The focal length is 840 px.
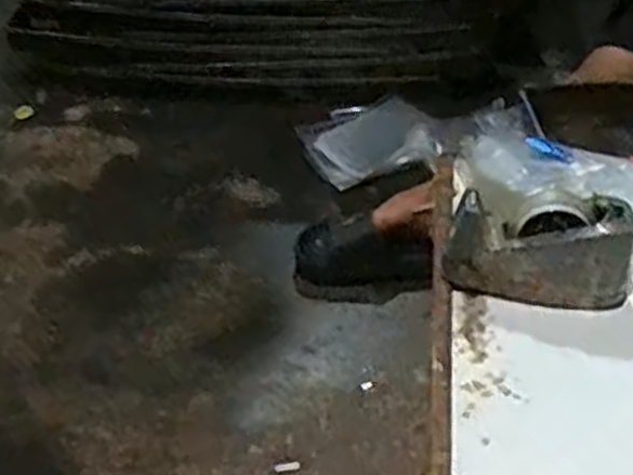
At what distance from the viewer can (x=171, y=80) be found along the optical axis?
178.1cm

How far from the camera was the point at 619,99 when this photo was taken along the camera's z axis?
1386 millimetres

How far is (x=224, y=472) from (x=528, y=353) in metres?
0.467

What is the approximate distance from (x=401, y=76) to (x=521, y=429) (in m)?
1.115

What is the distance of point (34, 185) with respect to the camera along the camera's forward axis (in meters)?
1.695

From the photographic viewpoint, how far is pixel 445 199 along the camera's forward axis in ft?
3.689

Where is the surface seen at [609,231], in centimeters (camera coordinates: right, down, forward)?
(31.8, -0.8, 89.8)

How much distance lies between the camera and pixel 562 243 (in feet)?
3.002

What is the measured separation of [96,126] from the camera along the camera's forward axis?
1738 millimetres

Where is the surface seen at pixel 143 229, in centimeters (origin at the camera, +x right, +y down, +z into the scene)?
(-35.7, -1.8, 176.3)

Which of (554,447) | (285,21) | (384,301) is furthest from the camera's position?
(285,21)

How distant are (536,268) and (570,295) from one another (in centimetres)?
5.5

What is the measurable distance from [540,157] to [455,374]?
33.4cm

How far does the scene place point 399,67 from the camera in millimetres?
1798

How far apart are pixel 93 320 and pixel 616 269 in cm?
85.6

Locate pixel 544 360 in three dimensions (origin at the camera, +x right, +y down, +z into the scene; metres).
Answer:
(0.249, 0.133, 0.913)

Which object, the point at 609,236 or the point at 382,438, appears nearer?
the point at 609,236

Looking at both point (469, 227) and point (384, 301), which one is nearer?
point (469, 227)

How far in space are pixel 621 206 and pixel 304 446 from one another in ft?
1.729

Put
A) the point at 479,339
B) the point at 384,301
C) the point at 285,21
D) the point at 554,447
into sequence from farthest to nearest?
the point at 285,21 > the point at 384,301 > the point at 479,339 > the point at 554,447

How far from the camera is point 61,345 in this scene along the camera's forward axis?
1315 mm

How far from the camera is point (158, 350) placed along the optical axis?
1406 mm
